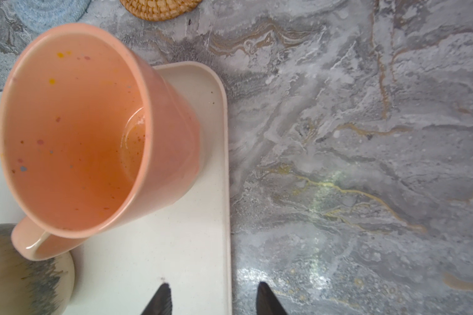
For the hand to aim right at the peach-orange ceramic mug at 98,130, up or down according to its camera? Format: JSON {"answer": "up"}
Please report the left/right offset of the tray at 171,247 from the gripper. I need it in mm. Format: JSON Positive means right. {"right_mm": -34}
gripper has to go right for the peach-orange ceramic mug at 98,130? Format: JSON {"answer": false}
